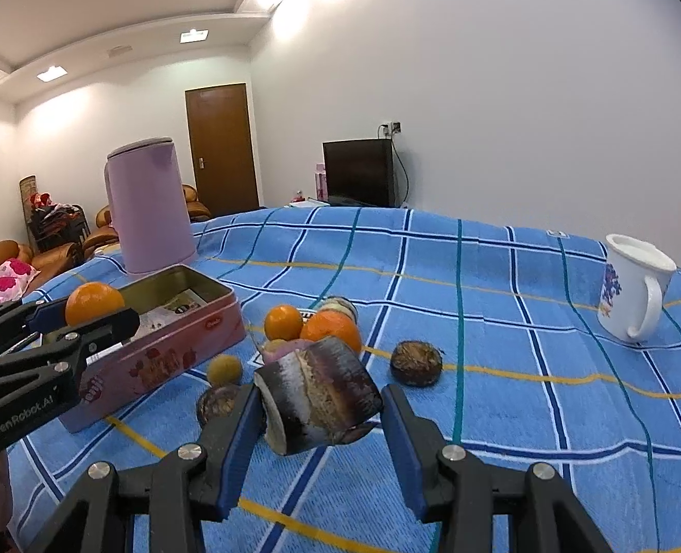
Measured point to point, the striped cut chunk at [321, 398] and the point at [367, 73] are 2.29 m apart.
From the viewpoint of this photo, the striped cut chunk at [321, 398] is 0.10 m away.
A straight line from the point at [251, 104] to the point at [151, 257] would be 4.43 m long.
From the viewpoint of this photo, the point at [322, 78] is 2.32 m away.
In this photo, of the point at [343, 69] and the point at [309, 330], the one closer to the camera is the point at [309, 330].
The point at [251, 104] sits 3.99 m from the camera.
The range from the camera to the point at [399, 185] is 1.88 m.
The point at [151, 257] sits 0.45 m from the camera.
